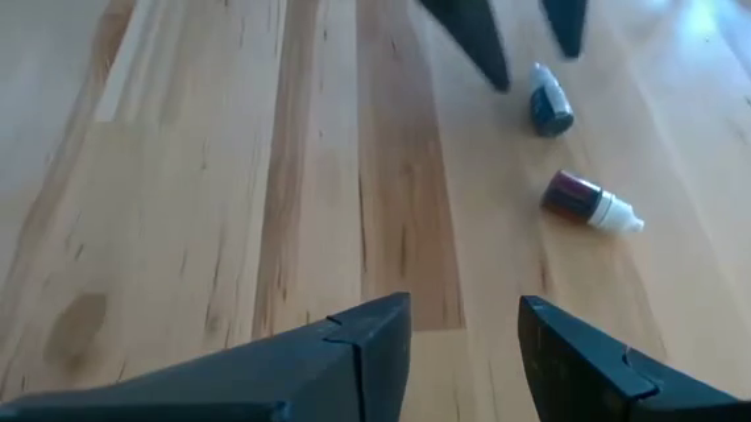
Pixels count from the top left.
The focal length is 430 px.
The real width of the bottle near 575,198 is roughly 0.7 inches.
